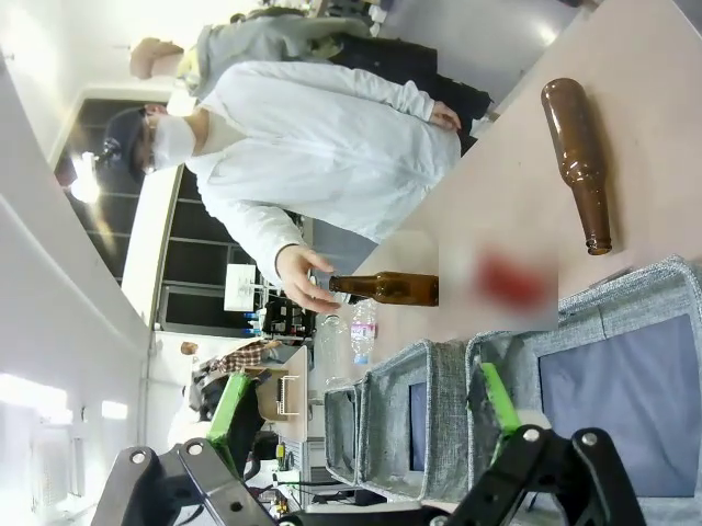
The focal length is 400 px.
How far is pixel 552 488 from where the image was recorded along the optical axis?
0.09m

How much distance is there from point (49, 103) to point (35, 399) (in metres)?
3.57

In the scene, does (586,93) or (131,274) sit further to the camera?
(131,274)

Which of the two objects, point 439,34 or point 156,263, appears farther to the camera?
point 156,263

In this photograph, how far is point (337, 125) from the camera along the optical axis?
0.89 m

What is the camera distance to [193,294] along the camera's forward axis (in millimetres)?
6005

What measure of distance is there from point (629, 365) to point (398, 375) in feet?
1.52

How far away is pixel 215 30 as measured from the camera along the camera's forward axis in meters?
1.08

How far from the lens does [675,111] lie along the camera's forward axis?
256mm

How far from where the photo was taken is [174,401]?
16.098ft

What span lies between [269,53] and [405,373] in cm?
102.9

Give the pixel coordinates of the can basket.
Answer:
[658, 279]

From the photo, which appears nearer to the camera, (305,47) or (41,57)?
(305,47)

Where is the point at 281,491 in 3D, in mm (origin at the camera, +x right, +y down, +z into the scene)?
(-423, 1313, 2112)

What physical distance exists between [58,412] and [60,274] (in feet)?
3.53

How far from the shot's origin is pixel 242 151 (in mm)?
896

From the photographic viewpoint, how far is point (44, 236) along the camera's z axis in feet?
7.42

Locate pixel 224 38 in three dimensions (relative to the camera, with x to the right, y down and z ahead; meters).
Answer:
(-0.408, -0.745, 1.075)
